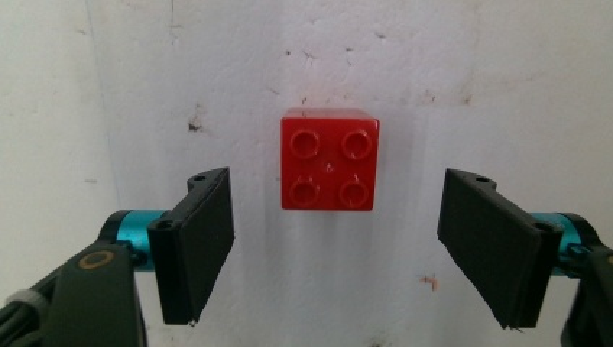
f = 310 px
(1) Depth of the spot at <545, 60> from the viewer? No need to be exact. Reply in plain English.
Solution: From the lens, the spot at <545, 60> is about 13 cm away.
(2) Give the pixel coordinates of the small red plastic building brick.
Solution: <330, 158>
